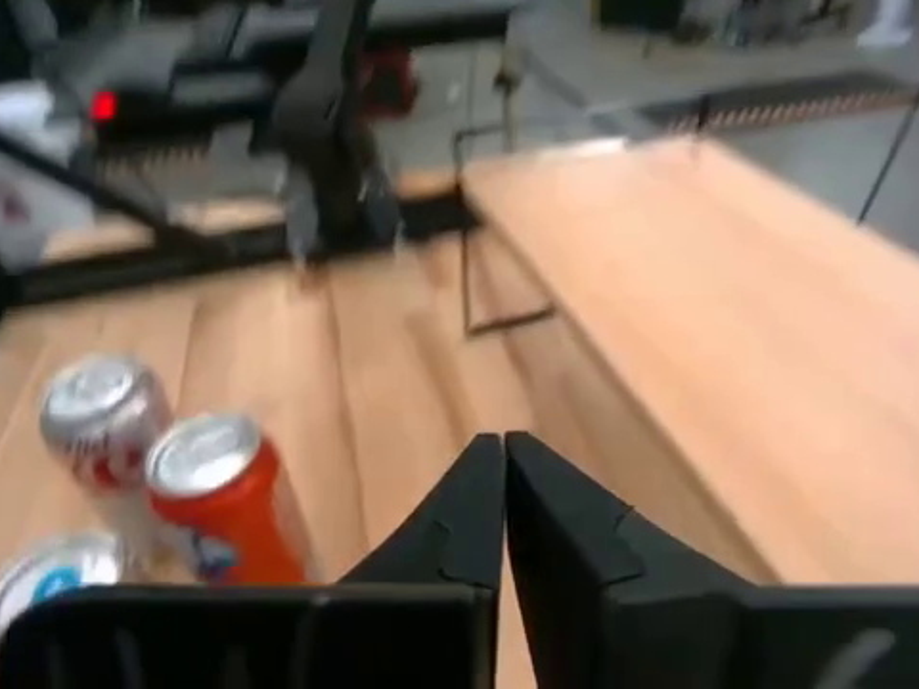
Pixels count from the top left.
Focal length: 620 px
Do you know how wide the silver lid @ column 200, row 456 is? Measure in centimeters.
5.2 centimeters.

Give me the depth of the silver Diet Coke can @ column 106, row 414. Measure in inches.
12.9 inches.

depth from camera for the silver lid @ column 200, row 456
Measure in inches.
11.4 inches.

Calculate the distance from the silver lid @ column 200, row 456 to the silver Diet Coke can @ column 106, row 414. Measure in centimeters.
7.7 centimeters.

